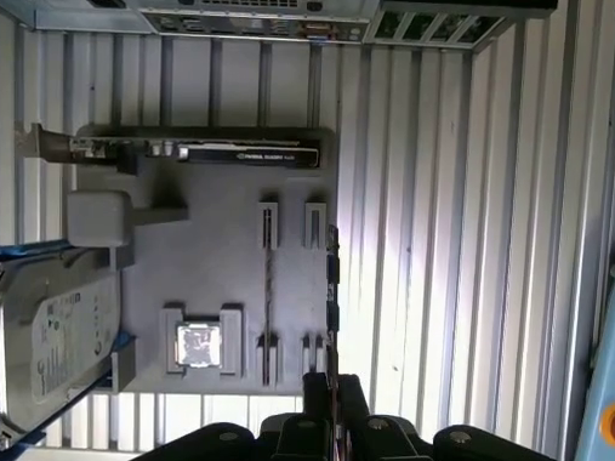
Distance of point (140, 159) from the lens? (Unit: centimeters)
Approximately 37.4 centimeters.
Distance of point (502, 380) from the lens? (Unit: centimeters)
Approximately 39.7 centimeters.
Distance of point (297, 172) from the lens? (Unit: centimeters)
Approximately 37.5 centimeters.
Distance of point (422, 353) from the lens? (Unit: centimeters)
Approximately 39.5 centimeters.
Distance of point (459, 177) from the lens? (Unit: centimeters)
Approximately 38.5 centimeters.
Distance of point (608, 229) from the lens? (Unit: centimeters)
Approximately 39.1 centimeters.
